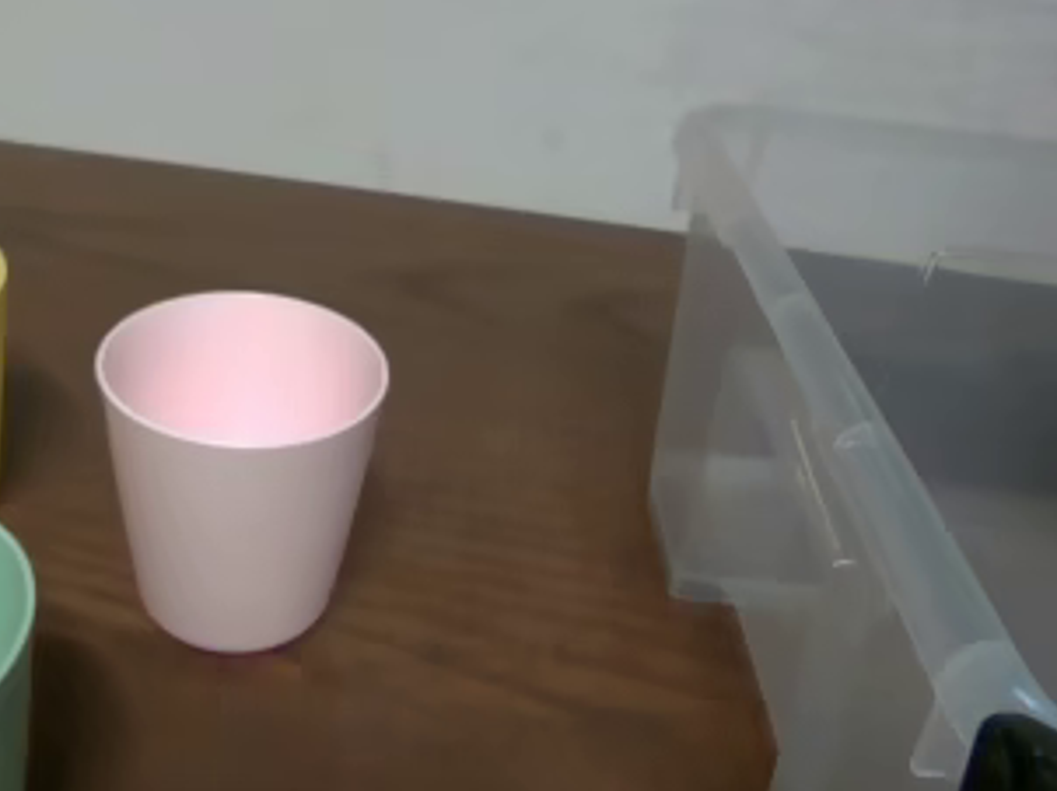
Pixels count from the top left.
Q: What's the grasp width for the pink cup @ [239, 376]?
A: about 6.3 centimeters
